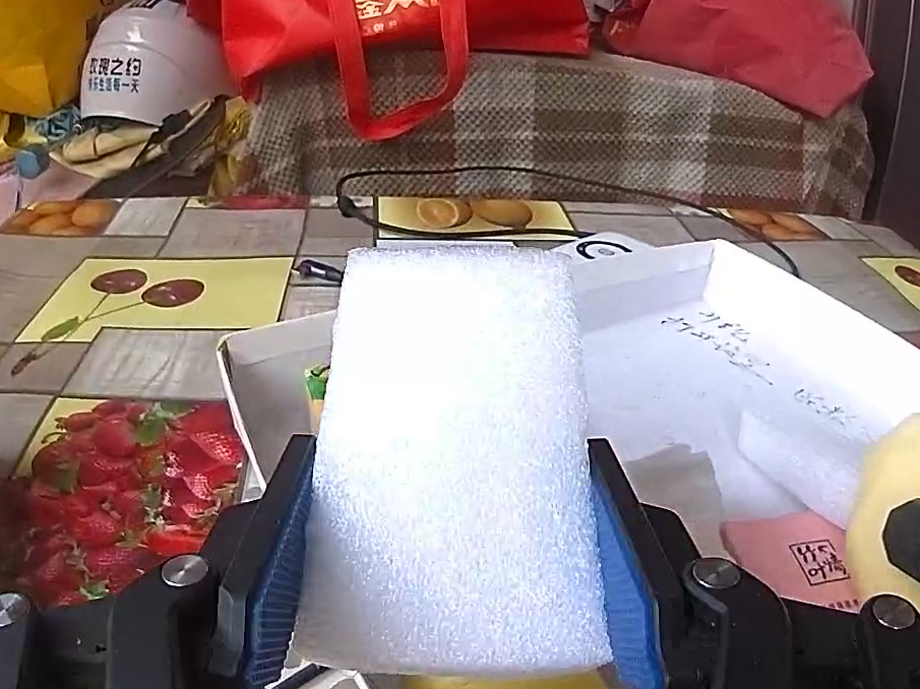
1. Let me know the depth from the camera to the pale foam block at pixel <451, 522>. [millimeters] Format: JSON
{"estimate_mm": 100}
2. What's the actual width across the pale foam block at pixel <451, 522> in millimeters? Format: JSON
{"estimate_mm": 48}
